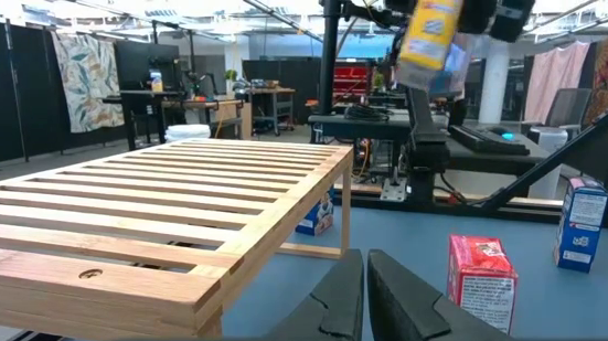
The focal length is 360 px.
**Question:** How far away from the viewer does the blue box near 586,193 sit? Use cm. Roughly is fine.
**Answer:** Approximately 49 cm.

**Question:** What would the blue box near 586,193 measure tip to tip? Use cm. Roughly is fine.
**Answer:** It comes to about 13 cm.

